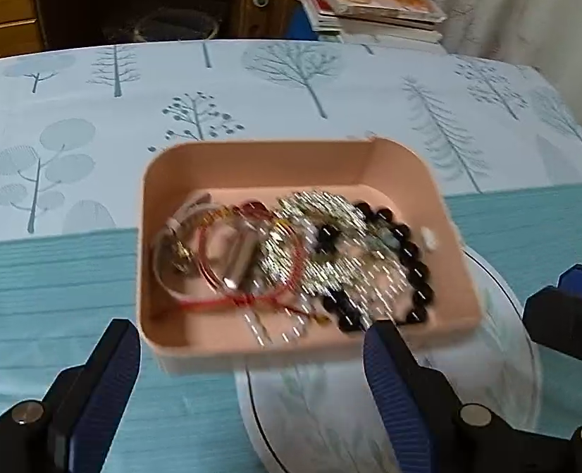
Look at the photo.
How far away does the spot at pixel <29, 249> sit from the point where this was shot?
23.9 cm
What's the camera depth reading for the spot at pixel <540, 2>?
52.1 cm
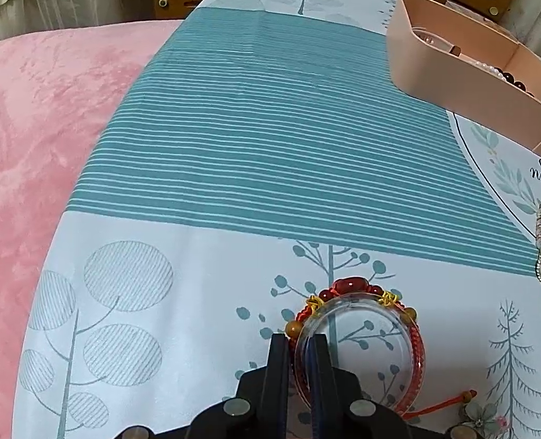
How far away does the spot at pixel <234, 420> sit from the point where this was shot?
6.7 cm
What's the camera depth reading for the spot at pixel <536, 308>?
13.9 cm
